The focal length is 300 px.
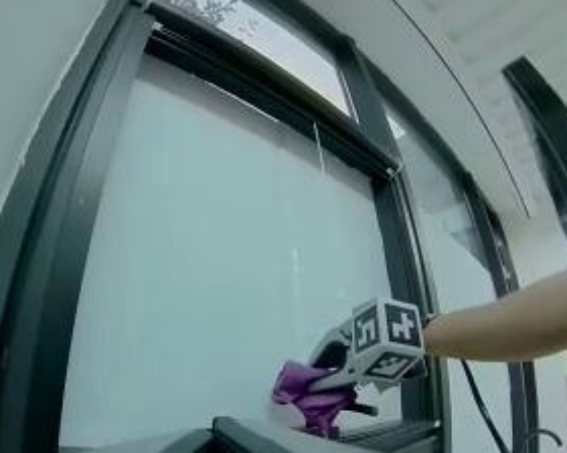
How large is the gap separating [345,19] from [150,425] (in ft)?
6.195

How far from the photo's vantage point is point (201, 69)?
0.642 m

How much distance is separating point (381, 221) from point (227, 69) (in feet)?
1.966

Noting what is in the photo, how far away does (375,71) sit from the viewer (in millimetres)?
1748

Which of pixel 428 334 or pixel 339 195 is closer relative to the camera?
pixel 428 334

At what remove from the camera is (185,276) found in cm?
43.4

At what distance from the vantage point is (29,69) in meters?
0.305

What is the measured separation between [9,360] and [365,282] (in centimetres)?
73.9

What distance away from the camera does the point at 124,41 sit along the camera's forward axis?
44.4 centimetres

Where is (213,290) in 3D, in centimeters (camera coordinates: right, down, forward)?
(-10.7, 9.9, 45.9)

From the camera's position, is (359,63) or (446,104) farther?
(446,104)

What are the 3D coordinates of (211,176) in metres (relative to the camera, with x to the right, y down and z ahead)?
(-0.130, -0.095, 0.559)

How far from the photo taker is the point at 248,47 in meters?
0.679

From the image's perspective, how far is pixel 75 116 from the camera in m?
0.323

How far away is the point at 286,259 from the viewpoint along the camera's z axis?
60.3 cm

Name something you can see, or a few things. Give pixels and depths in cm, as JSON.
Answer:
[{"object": "cloth", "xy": [308, 401], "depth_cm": 42.9}]

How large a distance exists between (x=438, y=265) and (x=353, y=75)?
883 millimetres

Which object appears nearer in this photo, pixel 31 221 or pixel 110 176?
pixel 31 221
